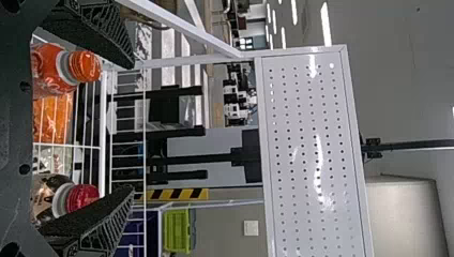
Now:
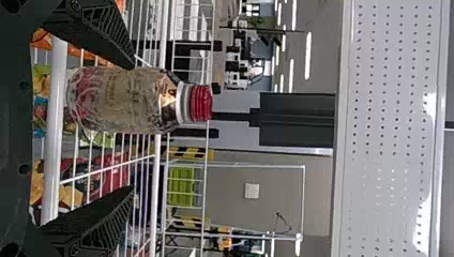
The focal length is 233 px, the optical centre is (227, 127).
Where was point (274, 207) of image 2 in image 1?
hidden
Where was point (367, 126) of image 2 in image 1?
[292, 179]
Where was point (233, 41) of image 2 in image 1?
[229, 74]
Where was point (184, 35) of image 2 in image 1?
[177, 79]
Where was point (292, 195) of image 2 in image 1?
hidden
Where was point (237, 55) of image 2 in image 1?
[234, 87]
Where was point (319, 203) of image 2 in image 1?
hidden
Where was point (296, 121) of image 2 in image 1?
hidden
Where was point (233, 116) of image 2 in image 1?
[215, 157]
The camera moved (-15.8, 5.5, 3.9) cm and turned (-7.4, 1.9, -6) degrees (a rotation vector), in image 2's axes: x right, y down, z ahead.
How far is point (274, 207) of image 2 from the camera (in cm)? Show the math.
In image 1: hidden, so can't triangulate
Estimated depth ~ 200.3 cm
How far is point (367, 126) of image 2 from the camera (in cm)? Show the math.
In image 1: (292, 179)
Lens distortion: small
With the camera's turn undone = (292, 179) rotated by (7.4, -1.9, 6) degrees = (278, 154)
Disparity in x = 278 - 367 = -89 px
Pixels from centre = 278 - 227 = 51 px
Depth = (focal length * move right - pixels from centre * move ahead) / disparity = (233 * (-15.8) - 51 * 3.9) / (-89) = (-3681.4 - 198.9) / (-89) = -3880.3 / (-89) = 43.6 cm
